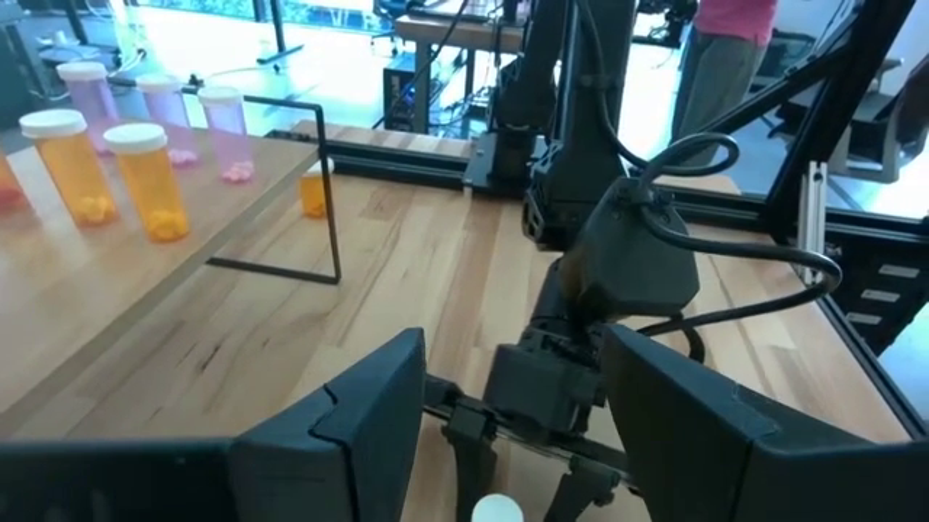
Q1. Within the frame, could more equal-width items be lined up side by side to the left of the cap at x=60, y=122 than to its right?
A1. no

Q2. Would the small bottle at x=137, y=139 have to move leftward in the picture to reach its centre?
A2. no

